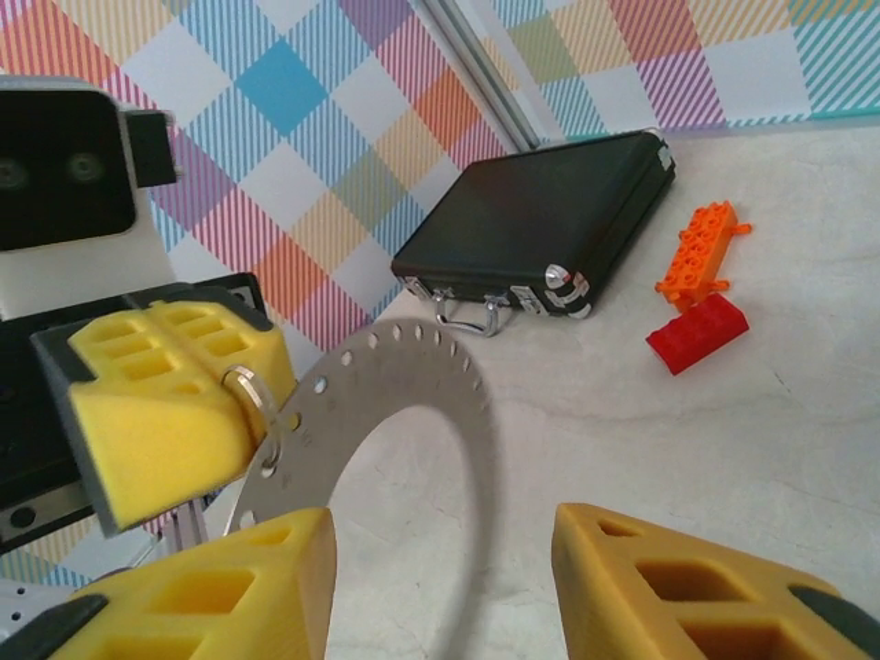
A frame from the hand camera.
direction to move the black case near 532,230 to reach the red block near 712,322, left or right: right
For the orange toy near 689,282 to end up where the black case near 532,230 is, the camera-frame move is 106 millimeters to the left, 62 millimeters up and 110 millimeters forward.
